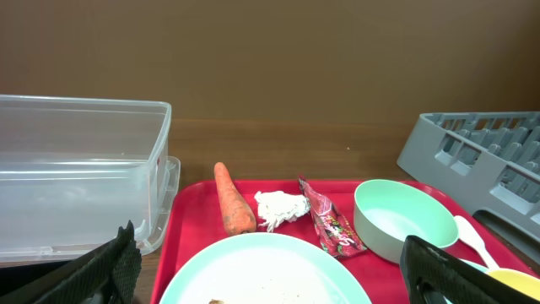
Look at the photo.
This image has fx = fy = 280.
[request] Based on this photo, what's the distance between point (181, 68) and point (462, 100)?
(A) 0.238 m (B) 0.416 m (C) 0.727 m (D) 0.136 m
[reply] C
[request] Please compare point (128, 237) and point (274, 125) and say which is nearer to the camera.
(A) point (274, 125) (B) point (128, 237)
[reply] B
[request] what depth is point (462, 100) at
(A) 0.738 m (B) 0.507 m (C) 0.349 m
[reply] A
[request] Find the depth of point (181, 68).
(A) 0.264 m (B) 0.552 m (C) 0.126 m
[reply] B
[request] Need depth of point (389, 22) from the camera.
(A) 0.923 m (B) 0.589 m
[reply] B
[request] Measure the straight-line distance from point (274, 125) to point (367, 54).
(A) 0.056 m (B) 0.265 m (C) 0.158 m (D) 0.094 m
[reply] B
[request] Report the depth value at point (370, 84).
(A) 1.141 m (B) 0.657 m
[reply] B
